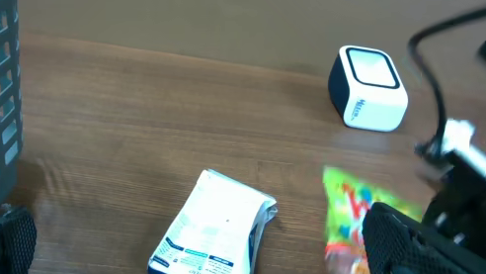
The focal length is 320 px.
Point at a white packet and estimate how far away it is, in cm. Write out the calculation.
Location: (205, 252)
Edge pixels: (174, 220), (255, 257)
Size in pixels = sqrt((255 - 174)^2 + (257 - 220)^2) = 89 px
Physical size: about 7.2 cm
Depth = focal length * physical size / size in pixels = 320 * 7.2 / 89 = 25.9 cm
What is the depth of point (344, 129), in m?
0.476
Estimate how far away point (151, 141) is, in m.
0.395
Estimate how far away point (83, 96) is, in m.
0.459
